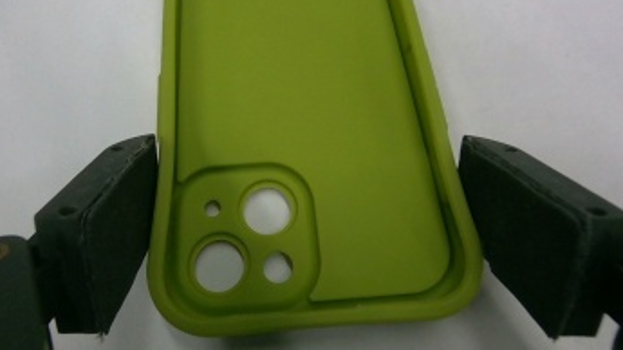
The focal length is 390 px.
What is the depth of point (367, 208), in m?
0.088
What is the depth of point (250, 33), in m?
0.115
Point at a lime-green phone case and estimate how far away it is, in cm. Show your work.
Location: (300, 110)
Endpoints: (159, 126), (445, 126)
Size in the image = 445 - 159 = 286 px
Actual size ≈ 6.8 cm
Distance from the camera = focal length × actual size / size in the image = 390 × 6.8 / 286 = 9.3 cm
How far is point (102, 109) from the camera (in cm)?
12.5
